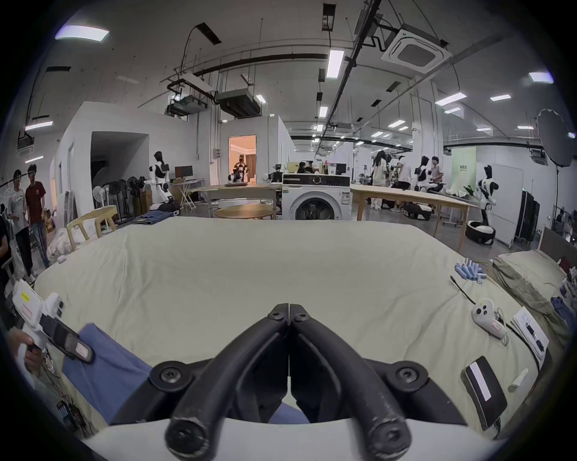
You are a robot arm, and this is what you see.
Between pixel (x=431, y=233) and pixel (x=388, y=326), the one that lies farther from the camera is pixel (x=431, y=233).
The distance separating pixel (x=320, y=139) and pixel (x=388, y=326) is roughly 26.9 feet.
The direct distance between pixel (x=431, y=233) and pixel (x=370, y=149) works out to 18.4 feet.
The estimated depth of pixel (x=320, y=139) from the camera is 23.2 feet.
Between pixel (x=309, y=130) and pixel (x=151, y=148), the more distant from the lens is pixel (x=309, y=130).
Of the two, pixel (x=283, y=209) and pixel (x=370, y=149), the one nearest the camera is pixel (x=283, y=209).
Measured point to point, pixel (x=283, y=209) and pixel (x=309, y=130) are 24.9 feet apart.
